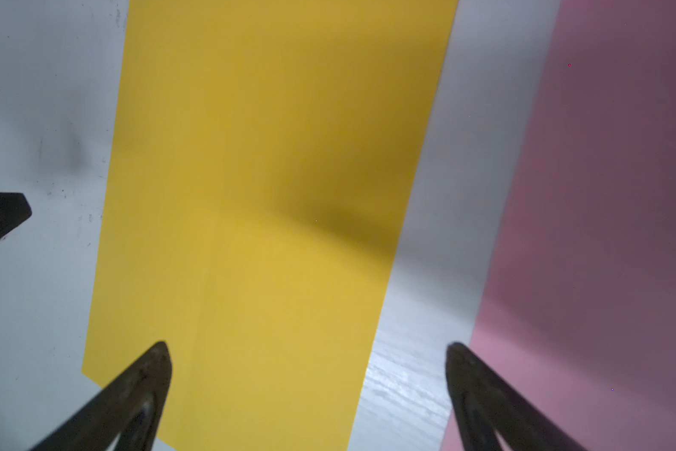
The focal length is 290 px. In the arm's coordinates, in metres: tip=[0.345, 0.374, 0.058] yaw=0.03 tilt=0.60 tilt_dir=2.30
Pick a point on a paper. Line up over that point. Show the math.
Paper: pixel (286, 42)
Where the gripper would land: (347, 302)
Gap right in the picture ≈ -0.034 m
Gap up in the picture ≈ 0.126 m
Picture right, in the arm's axes = (cos(yaw), sin(yaw)) = (cos(0.03), sin(0.03)) = (1.000, 0.030)
Picture up, in the arm's axes = (-sin(yaw), cos(yaw)) = (-0.030, 1.000)
Move = gap right · picture right + gap up · picture up = -0.034 · (1.000, 0.030) + 0.126 · (-0.030, 1.000) = (-0.038, 0.125) m
Goal = tip + move = (0.345, 0.374) + (-0.038, 0.125) = (0.307, 0.499) m
Distance to move = √((-0.038)² + 0.125²) = 0.131 m
Lined up to begin with (within 0.02 m)? 0.131 ≥ 0.02, so no
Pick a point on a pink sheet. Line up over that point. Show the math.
Pink sheet: pixel (591, 330)
Where the gripper would land: (347, 302)
Gap right in the picture ≈ 0.093 m
Gap up in the picture ≈ 0.003 m
Picture right, in the arm's axes = (cos(yaw), sin(yaw)) = (cos(0.03), sin(0.03)) = (1.000, 0.030)
Picture up, in the arm's axes = (-sin(yaw), cos(yaw)) = (-0.030, 1.000)
Move = gap right · picture right + gap up · picture up = 0.093 · (1.000, 0.030) + 0.003 · (-0.030, 1.000) = (0.093, 0.006) m
Goal = tip + move = (0.345, 0.374) + (0.093, 0.006) = (0.438, 0.380) m
Distance to move = √(0.093² + 0.006²) = 0.093 m
Lined up to begin with (within 0.02 m)? 0.093 ≥ 0.02, so no
